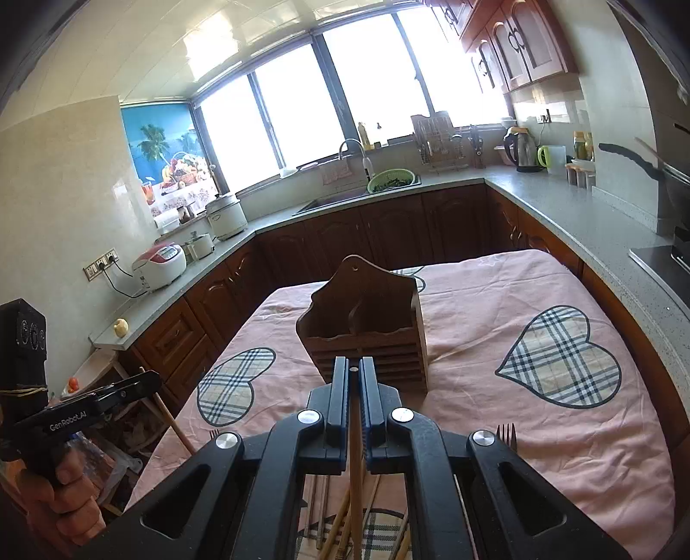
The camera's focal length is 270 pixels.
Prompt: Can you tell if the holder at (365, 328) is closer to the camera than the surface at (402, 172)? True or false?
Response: true

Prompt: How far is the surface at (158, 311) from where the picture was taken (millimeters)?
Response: About 871 millimeters from the camera.

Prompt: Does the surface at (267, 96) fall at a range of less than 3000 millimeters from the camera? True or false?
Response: true

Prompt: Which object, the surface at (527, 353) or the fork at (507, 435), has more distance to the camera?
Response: I think the surface at (527, 353).

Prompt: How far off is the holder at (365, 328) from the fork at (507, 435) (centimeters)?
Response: approx 20.3 centimeters

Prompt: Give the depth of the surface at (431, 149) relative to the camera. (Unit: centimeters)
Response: 138.4 centimeters, roughly.

